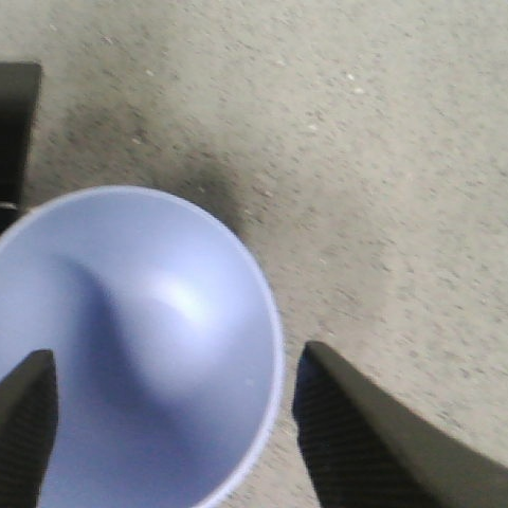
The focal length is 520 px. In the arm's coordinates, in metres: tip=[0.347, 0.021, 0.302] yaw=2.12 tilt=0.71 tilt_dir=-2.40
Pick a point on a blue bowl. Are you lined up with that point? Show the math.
Blue bowl: pixel (147, 298)
Spot straight below the gripper: (235, 404)
Offset right in the picture ~ -0.046 m
Offset up in the picture ~ 0.059 m
Picture right, in the arm's axes = (cos(yaw), sin(yaw)) = (cos(2.12), sin(2.12)) = (-0.522, 0.853)
Picture up, in the arm's axes = (-sin(yaw), cos(yaw)) = (-0.853, -0.522)
Move = offset right * picture right + offset up * picture up = -0.046 * (-0.522, 0.853) + 0.059 * (-0.853, -0.522) = (-0.026, -0.070) m
New position = tip + move = (0.347, 0.021) + (-0.026, -0.070) = (0.321, -0.049) m
Length of the move = sqrt((-0.026)**2 + (-0.070)**2) = 0.075 m
Lined up (within 0.02 m)? 0.075 >= 0.02, so no
